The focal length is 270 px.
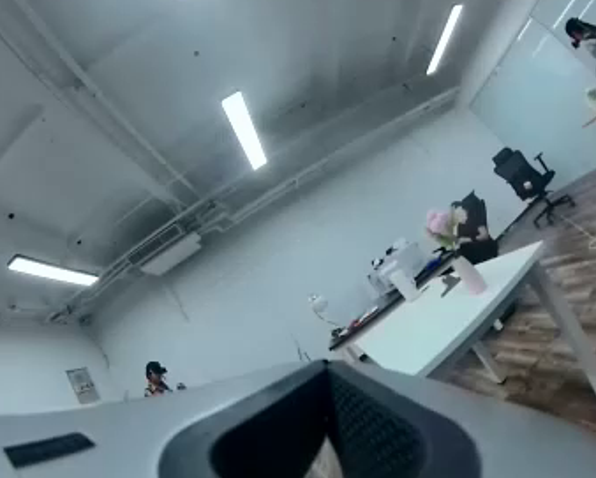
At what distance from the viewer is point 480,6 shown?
2836mm

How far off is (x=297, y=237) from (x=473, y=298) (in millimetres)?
3629

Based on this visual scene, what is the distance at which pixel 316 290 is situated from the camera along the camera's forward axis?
401.6cm

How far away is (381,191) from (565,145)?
3214 mm

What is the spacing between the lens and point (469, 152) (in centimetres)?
424.9

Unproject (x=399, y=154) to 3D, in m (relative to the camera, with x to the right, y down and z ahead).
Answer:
(1.829, -1.550, 4.484)

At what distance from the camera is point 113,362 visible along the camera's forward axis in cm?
408.5

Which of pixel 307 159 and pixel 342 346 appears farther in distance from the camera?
pixel 307 159

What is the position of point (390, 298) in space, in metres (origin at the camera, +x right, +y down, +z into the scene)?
(0.723, 0.480, 1.994)

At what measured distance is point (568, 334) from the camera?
589 millimetres

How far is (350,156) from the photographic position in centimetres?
442.2

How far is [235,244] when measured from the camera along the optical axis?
14.228ft

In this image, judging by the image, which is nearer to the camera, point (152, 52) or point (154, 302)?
point (152, 52)

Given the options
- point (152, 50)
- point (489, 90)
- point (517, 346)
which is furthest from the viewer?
point (489, 90)

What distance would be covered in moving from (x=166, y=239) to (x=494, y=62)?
19.640 feet

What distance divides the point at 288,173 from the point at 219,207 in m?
1.370

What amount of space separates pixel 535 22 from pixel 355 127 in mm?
3438

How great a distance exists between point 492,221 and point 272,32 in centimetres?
441.7

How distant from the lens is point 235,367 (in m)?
3.822

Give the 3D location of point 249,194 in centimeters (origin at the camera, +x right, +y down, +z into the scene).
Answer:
(-81.7, -73.2, 441.7)

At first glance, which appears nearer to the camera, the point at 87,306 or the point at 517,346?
the point at 517,346

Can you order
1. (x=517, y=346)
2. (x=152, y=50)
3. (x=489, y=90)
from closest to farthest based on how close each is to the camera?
(x=517, y=346)
(x=152, y=50)
(x=489, y=90)

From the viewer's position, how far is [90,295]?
12.418ft
